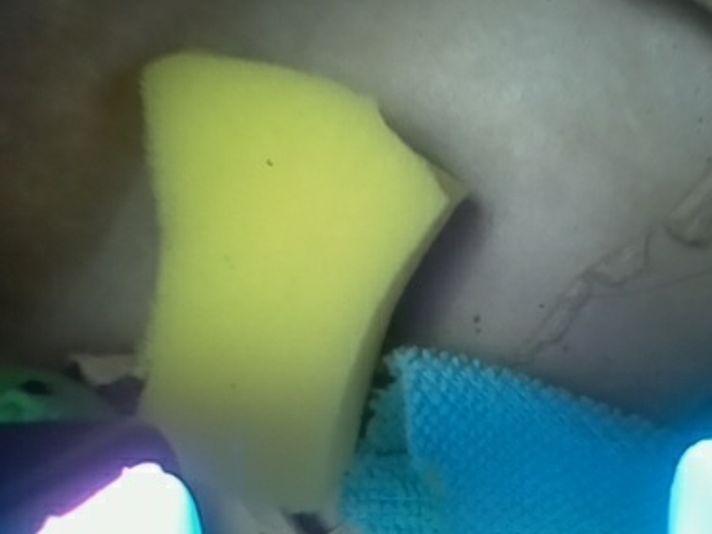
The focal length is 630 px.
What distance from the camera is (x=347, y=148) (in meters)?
0.088

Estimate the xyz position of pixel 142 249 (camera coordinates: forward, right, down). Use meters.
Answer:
(0.110, -0.037, -0.003)

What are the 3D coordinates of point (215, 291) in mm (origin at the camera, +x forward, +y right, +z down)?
(93, -20, 4)

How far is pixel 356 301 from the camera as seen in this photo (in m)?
0.088

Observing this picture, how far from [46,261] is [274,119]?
0.162 ft

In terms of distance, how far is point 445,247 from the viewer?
96 millimetres

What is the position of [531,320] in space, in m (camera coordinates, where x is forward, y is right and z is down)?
(0.094, 0.026, 0.008)

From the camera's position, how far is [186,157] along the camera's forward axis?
94mm

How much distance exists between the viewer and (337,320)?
3.49 inches

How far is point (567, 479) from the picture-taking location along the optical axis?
85 millimetres

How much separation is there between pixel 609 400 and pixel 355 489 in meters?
0.040

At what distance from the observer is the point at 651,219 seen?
88 mm

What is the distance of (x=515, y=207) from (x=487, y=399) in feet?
0.092

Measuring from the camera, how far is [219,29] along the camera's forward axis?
9.9 cm

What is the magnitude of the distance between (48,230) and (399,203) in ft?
0.201

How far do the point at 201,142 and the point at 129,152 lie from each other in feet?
0.064

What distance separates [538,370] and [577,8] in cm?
5.3

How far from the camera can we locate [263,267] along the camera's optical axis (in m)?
0.091
